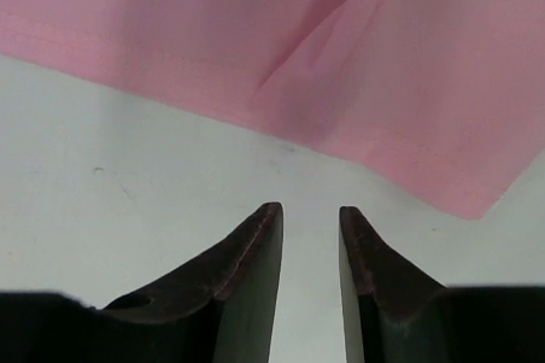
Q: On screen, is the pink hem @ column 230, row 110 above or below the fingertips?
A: above
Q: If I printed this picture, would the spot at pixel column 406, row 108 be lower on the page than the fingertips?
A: no
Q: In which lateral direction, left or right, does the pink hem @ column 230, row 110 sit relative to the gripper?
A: left
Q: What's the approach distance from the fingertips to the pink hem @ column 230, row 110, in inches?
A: 2.0
